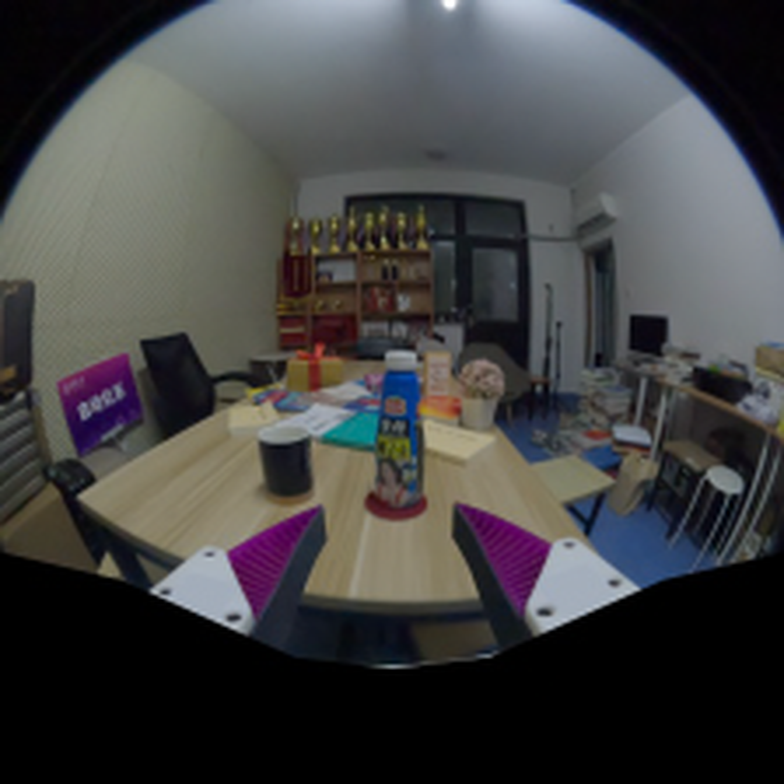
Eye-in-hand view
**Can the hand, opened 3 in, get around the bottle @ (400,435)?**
Yes

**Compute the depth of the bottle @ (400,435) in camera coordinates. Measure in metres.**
Approximately 0.389 m

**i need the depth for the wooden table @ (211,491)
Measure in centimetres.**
Approximately 41.7 cm

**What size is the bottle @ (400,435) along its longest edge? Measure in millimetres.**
Approximately 217 mm

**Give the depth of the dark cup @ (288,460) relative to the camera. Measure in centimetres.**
Approximately 40.2 cm

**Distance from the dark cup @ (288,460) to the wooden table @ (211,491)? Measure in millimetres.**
Approximately 168 mm

